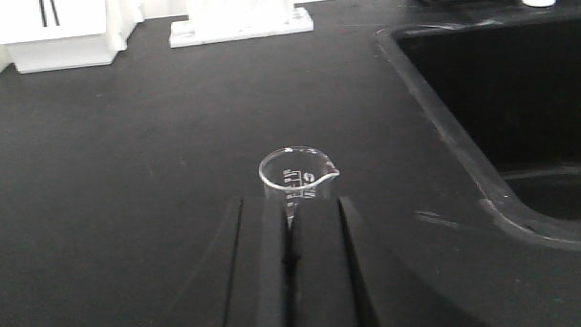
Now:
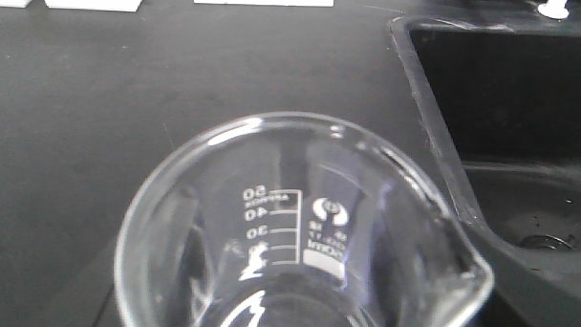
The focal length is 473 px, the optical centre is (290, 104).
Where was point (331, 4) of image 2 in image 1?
[311, 28]
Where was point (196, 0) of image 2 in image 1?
[173, 45]
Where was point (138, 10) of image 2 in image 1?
[113, 62]
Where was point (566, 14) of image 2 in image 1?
[553, 2]
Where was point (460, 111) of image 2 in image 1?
[466, 118]
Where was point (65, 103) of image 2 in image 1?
[34, 155]
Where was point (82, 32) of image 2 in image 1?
[55, 89]
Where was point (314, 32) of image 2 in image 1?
[298, 54]
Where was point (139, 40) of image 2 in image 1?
[114, 87]
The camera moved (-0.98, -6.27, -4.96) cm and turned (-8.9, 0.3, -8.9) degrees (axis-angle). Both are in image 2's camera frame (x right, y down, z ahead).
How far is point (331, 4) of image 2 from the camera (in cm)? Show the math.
In image 1: (311, 28)
Lens distortion: small
Corrected for the turn = (311, 28) rotated by (8.9, -0.3, 8.9) degrees = (327, -45)
Shift in y = -45 − 4 = -49 px
Pixels from centre = -45 − 104 = -149 px
Depth = (focal length × move down − pixels from centre × move ahead) / shift = (473 × (-6.27) − (-149) × (-4.96)) / (-49) = (-2965.71 − 739.04) / (-49) = -3704.75 / (-49) = 75.6 cm
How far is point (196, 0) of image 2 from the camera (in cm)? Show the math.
In image 1: (173, 45)
Lens distortion: small
Corrected for the turn = (173, 45) rotated by (8.9, -0.3, 8.9) degrees = (183, -50)
Shift in y = -50 − 0 = -50 px
Pixels from centre = -50 − 104 = -154 px
Depth = (focal length × move down − pixels from centre × move ahead) / shift = (473 × (-6.27) − (-154) × (-4.96)) / (-50) = (-2965.71 − 763.84) / (-50) = -3729.55 / (-50) = 74.6 cm
